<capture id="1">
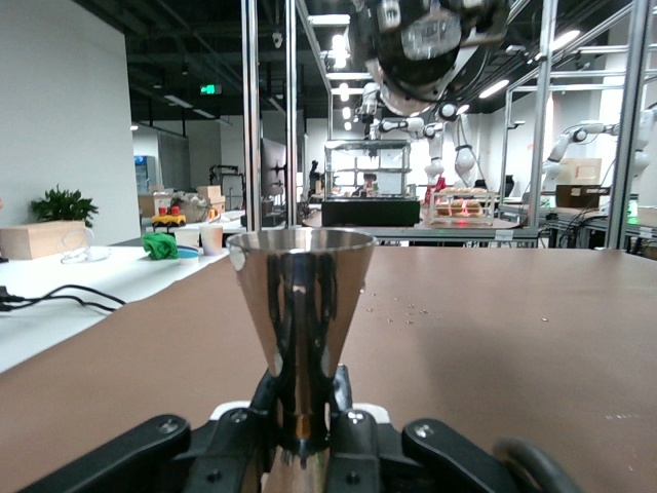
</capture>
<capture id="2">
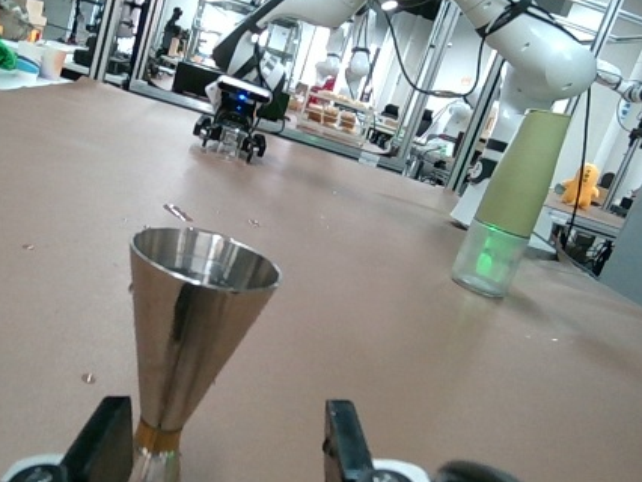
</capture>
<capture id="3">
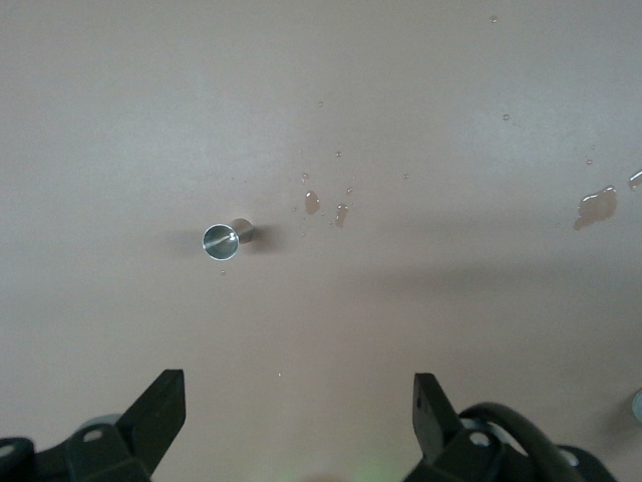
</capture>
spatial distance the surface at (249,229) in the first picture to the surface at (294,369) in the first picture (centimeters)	124
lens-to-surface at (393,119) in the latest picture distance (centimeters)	60
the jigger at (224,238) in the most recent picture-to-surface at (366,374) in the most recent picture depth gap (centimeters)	14
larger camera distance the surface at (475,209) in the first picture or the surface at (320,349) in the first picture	surface at (475,209) in the first picture
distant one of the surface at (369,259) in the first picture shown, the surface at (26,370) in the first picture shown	surface at (26,370) in the first picture shown
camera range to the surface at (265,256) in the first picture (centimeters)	10
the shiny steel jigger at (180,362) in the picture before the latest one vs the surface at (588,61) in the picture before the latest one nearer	shiny steel jigger at (180,362) in the picture before the latest one
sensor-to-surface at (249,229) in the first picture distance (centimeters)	132
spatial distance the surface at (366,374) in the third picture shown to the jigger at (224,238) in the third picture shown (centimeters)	34
